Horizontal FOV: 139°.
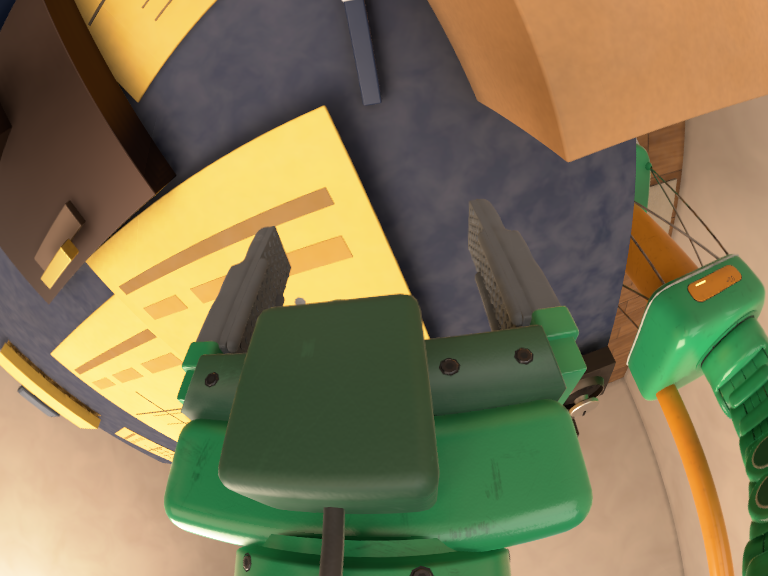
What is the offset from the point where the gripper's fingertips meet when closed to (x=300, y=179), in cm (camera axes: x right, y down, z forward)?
(-7.9, -8.3, 14.3)

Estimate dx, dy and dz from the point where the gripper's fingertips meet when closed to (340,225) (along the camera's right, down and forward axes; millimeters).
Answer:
(-42, -41, 182)

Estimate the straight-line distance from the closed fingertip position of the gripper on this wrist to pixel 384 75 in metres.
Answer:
0.204

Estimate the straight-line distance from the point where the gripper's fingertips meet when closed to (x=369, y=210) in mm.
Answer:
177

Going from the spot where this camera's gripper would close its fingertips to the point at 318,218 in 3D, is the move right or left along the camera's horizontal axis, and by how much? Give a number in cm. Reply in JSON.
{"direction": "left", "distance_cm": 6.6}

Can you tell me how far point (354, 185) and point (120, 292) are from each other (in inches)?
18.48

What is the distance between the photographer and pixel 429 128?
0.969ft

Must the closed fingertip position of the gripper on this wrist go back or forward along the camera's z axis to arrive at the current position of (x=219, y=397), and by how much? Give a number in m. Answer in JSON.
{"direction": "back", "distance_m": 0.087}

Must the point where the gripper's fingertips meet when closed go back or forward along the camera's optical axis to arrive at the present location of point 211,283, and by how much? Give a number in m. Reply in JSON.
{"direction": "forward", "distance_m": 0.248}

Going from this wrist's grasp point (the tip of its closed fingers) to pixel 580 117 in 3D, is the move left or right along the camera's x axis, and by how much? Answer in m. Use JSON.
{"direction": "right", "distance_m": 0.105}

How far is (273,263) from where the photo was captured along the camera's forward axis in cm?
14.4

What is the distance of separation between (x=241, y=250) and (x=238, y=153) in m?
0.128

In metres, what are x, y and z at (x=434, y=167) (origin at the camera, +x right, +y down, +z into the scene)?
(0.055, -0.131, 0.326)

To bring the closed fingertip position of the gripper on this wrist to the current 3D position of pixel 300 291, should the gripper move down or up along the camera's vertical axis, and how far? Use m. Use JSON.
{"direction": "down", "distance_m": 0.031}

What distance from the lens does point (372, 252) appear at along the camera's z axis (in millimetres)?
363

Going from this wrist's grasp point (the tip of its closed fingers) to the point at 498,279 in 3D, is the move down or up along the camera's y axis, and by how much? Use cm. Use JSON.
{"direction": "down", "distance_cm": 2.4}

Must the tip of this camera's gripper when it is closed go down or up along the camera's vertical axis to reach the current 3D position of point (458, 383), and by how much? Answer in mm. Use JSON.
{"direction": "down", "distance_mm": 47}

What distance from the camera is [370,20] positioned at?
8.58 inches

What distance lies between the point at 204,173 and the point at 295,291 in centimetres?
19.3

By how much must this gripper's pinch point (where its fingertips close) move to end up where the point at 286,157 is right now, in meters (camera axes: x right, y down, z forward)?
(-0.090, -0.101, 0.126)
